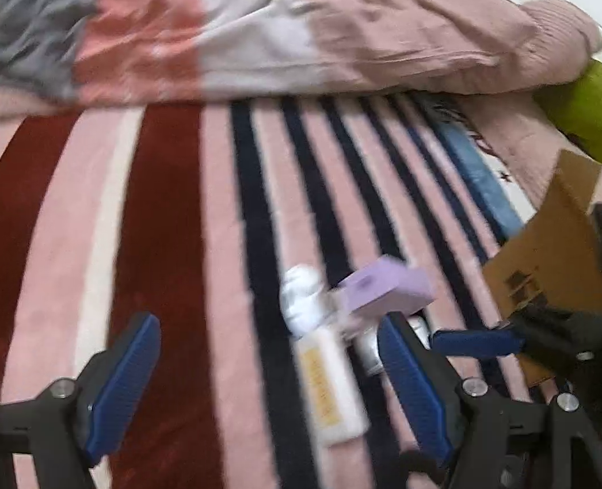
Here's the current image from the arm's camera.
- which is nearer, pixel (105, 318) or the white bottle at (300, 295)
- pixel (105, 318)
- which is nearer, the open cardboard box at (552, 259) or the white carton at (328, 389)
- the white carton
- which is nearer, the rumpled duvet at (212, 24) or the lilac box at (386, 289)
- the lilac box
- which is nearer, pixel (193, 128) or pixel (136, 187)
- pixel (136, 187)
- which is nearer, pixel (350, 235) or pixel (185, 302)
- pixel (185, 302)
